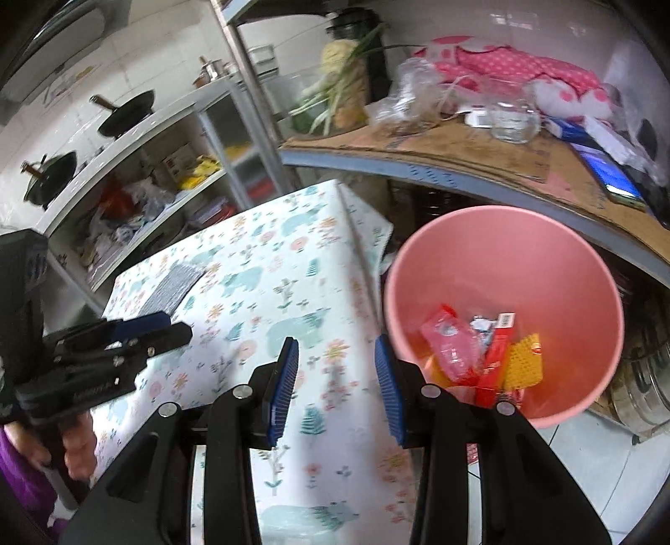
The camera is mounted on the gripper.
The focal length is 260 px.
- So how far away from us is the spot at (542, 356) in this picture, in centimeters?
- Approximately 24.4 cm.
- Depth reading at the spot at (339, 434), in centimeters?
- Approximately 14.6 cm.
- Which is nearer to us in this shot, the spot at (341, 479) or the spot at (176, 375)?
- The spot at (341, 479).
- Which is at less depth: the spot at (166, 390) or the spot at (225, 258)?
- The spot at (166, 390).
